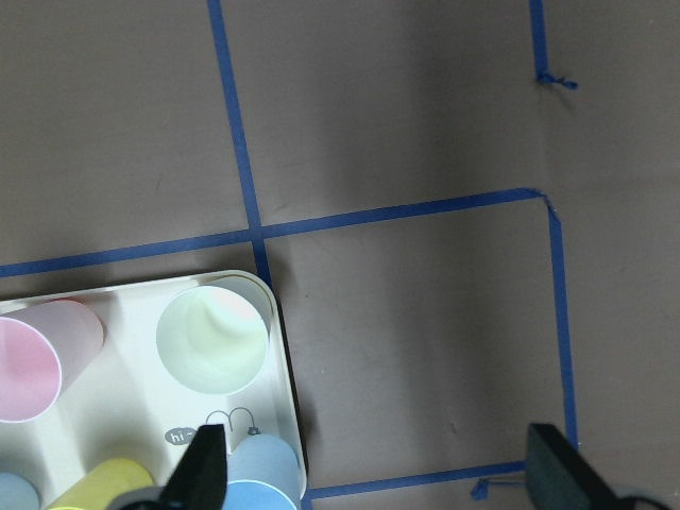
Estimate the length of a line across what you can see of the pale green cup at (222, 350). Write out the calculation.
Real size ≈ 7.7 cm
Edges: (173, 301), (251, 380)
Size in pixels = √((251 - 173)² + (380 - 301)²) = 111 px
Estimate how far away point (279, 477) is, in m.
0.357
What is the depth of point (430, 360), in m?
0.417
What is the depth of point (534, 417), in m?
0.426
